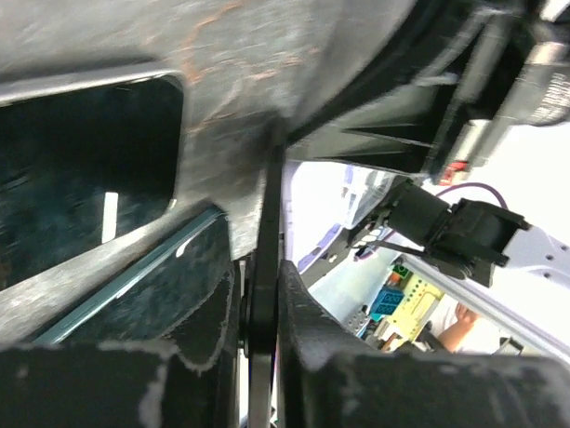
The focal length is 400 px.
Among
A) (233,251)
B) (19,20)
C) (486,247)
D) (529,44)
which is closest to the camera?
(19,20)

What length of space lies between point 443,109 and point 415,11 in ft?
0.160

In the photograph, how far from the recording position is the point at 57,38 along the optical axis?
0.365 feet

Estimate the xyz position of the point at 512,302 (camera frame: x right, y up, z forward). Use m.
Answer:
(0.437, -0.171, 0.791)

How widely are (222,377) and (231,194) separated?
190mm

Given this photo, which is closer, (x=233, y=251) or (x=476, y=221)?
(x=233, y=251)

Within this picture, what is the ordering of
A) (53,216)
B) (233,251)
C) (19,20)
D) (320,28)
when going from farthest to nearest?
(233,251) > (320,28) > (53,216) > (19,20)

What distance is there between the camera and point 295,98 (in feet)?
0.741

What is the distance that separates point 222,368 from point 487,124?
194mm

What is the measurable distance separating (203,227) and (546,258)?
36.7 centimetres

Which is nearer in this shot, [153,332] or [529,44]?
[529,44]

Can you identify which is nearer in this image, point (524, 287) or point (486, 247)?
point (486, 247)

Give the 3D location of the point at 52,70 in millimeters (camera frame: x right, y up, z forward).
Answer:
(-69, 42, 115)

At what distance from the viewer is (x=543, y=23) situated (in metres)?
0.162

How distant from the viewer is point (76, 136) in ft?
0.403

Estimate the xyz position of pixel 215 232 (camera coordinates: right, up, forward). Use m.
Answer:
(-0.039, -0.010, 0.223)

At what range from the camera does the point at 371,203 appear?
1.398 feet

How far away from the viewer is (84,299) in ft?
0.584

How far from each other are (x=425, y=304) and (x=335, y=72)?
0.823 metres

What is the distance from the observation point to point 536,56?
15.9 cm

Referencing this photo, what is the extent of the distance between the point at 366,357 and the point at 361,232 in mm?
432

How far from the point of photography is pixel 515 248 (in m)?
0.426

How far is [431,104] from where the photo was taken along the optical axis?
21.1 centimetres
